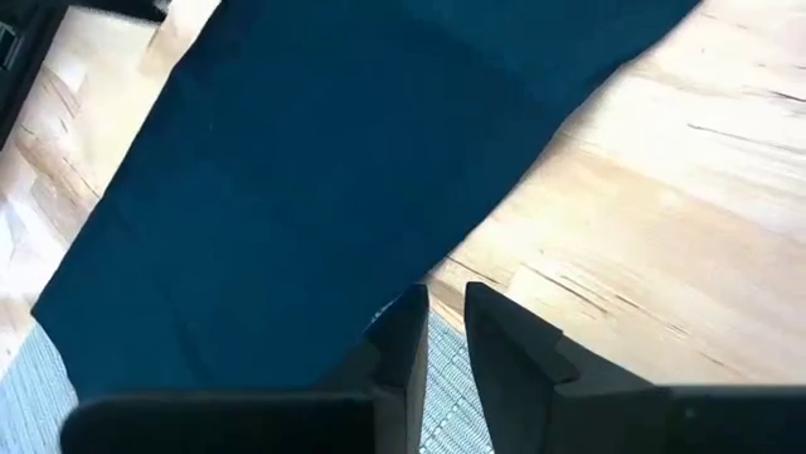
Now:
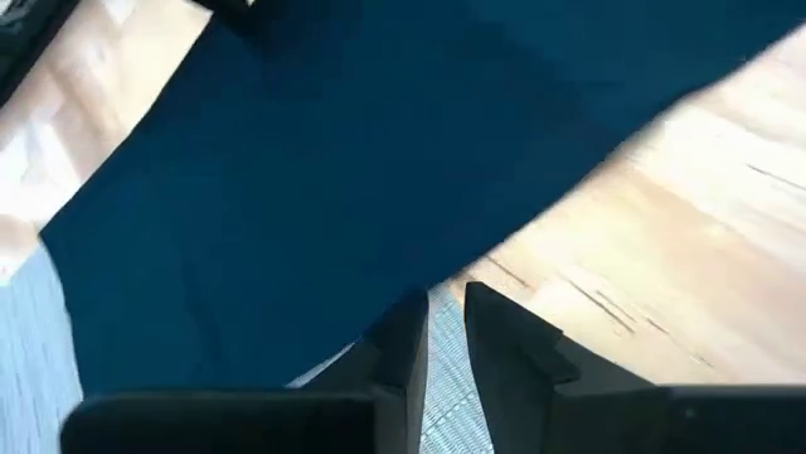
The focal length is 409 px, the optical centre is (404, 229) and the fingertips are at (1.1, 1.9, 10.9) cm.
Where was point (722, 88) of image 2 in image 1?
[655, 54]
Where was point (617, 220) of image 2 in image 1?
[571, 201]
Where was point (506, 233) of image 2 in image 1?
[468, 230]
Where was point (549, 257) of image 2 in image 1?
[511, 249]
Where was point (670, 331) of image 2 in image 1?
[641, 305]
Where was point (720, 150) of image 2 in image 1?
[661, 115]
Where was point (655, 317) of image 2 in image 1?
[625, 293]
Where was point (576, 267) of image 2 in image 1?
[539, 255]
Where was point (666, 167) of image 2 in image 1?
[611, 141]
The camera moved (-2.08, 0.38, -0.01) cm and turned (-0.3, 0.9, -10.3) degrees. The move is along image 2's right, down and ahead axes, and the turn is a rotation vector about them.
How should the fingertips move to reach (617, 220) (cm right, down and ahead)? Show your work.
Same point in image 1: (571, 201)
Lens distortion: small
With the camera's turn undone = (571, 201) rotated by (0.3, -0.9, 10.3) degrees = (566, 229)
Shift in x = 566 - 617 = -51 px
Pixels from centre = 566 - 404 = 162 px
Depth = (focal length · move right - pixels from centre · move ahead) / shift = (409 · (-2.08) - 162 · (-0.01)) / (-51) = (-850.72 - (-1.62)) / (-51) = -849.1 / (-51) = 16.6 cm
Right of the camera = (x - centre x) · depth / focal length = (617 - 404) · 16.6 / 409 = 8.6 cm
Down from the camera = (y - centre y) · depth / focal length = (220 - 229) · 16.6 / 409 = -0.4 cm
Offset = (right, down, depth) - fingertips = (8.6, -0.4, 16.6) - (1.1, 1.9, 10.9) = (7.5, -2.3, 5.7) cm
Would closing now pinch that exact spot? no
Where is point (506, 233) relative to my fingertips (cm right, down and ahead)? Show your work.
Same point in image 1: (468, 230)
Lens distortion: small
With the camera's turn undone = (468, 230) rotated by (0.3, -0.9, 10.3) degrees = (460, 239)
Shift in x = 460 - 506 = -46 px
Pixels from centre = 460 - 404 = 56 px
Depth = (focal length · move right - pixels from centre · move ahead) / shift = (409 · (-2.08) - 56 · (-0.01)) / (-46) = (-850.72 - (-0.56)) / (-46) = -850.16 / (-46) = 18.5 cm
Right of the camera = (x - centre x) · depth / focal length = (506 - 404) · 18.5 / 409 = 4.6 cm
Down from the camera = (y - centre y) · depth / focal length = (233 - 229) · 18.5 / 409 = 0.2 cm
Offset = (right, down, depth) - fingertips = (4.6, 0.2, 18.5) - (1.1, 1.9, 10.9) = (3.5, -1.7, 7.6) cm
Would closing now pinch that exact spot? no
